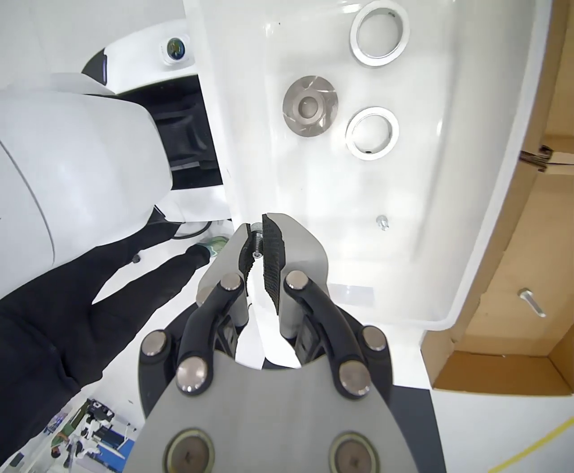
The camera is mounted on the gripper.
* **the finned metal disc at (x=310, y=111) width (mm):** 55
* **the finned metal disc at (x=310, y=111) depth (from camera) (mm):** 205
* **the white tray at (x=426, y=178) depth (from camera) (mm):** 221
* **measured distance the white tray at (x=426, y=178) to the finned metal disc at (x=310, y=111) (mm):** 141
